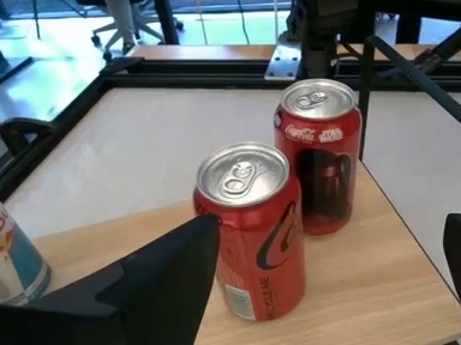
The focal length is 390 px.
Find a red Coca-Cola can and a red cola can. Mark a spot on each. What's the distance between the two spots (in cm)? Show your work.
Red Coca-Cola can: pixel (317, 119), depth ~ 26.7 cm
Red cola can: pixel (247, 186), depth ~ 21.2 cm
Gap in the image plane ~ 6.1 cm
Depth gap = 26.7 - 21.2 = 5.5 cm
Straight-line distance = sqrt(gap in the image plane**2 + depth gap**2) = sqrt(6.1**2 + 5.5**2) = 8.2 cm
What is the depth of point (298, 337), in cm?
26.7
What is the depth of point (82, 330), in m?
0.050
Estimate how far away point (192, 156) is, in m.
0.508
